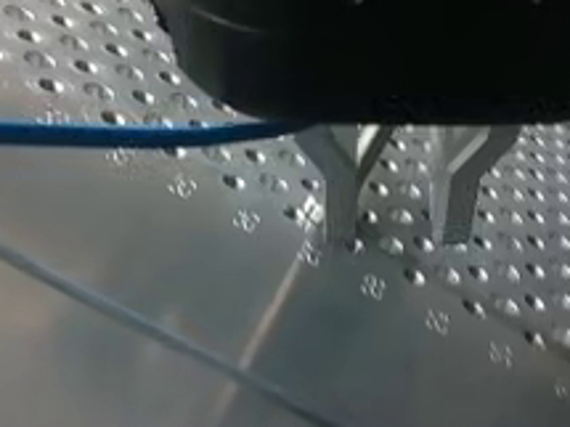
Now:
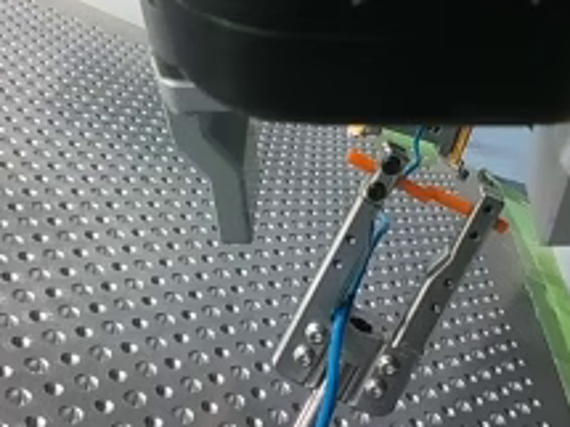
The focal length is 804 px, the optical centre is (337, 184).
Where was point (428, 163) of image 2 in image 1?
out of view
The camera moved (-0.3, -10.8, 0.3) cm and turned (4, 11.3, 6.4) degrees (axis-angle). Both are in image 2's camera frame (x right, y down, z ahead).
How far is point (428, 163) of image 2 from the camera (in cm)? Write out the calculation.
Match in image 1: out of view, so can't triangulate
Depth by eye ~ 80.3 cm
